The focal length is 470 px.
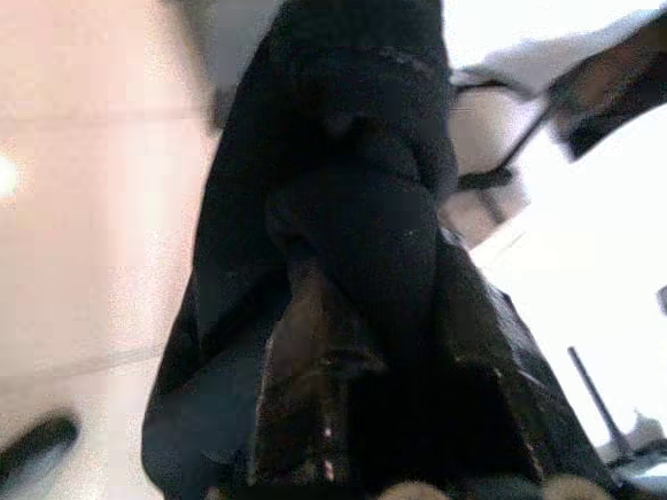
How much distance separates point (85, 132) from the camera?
90.5 cm

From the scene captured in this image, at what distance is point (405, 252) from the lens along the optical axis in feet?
0.212

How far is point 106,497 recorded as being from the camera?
644 millimetres

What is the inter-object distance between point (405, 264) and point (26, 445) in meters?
0.789

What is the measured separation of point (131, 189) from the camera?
2.860ft

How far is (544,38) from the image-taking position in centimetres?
56.6

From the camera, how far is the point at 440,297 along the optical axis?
0.063m

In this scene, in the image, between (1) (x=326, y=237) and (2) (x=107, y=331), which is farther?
(2) (x=107, y=331)

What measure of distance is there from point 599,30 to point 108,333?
814 millimetres

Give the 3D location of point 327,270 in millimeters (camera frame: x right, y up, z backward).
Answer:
(-1, -3, -65)

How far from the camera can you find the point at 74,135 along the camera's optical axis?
2.936 ft

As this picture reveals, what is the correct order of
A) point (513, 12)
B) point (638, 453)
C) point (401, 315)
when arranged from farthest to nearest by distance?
point (638, 453), point (513, 12), point (401, 315)

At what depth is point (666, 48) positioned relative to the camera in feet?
3.024

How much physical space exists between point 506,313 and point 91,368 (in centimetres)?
78.2

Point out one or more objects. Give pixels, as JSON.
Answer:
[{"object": "garment", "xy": [350, 201]}]

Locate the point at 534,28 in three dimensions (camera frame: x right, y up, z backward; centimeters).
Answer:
(24.3, 26.9, -55.6)

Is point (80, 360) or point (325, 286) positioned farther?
point (80, 360)
